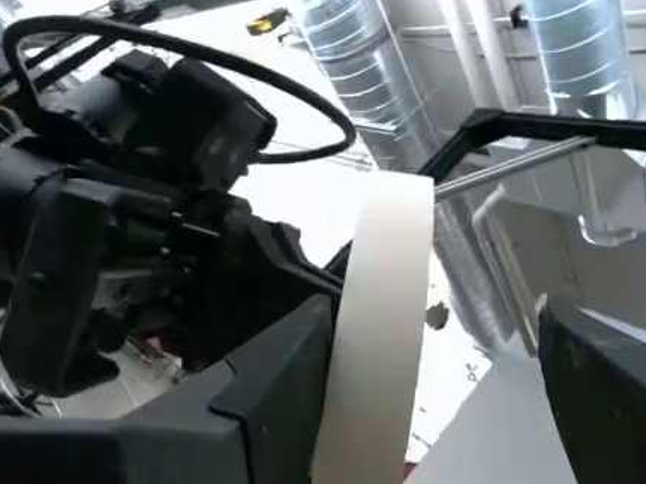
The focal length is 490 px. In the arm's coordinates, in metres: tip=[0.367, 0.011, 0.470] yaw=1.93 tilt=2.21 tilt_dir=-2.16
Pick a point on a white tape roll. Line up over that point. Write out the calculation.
White tape roll: at (367, 336)
Spot straight below the gripper: (390, 383)
Offset right in the picture ≈ -0.009 m
Offset up in the picture ≈ -0.004 m
Picture right, in the arm's axes = (cos(yaw), sin(yaw)) = (cos(1.93), sin(1.93)) = (-0.352, 0.936)
Picture up, in the arm's axes = (-sin(yaw), cos(yaw)) = (-0.936, -0.352)
Move = offset right · picture right + offset up · picture up = -0.009 · (-0.352, 0.936) + (-0.004) · (-0.936, -0.352) = (0.007, -0.007) m
Goal = tip + move = (0.367, 0.011) + (0.007, -0.007) = (0.374, 0.004) m
Length of the move = √(0.007² + (-0.007)²) = 0.010 m
Lined up before moving (within 0.02 m)? 0.010 < 0.02, so yes
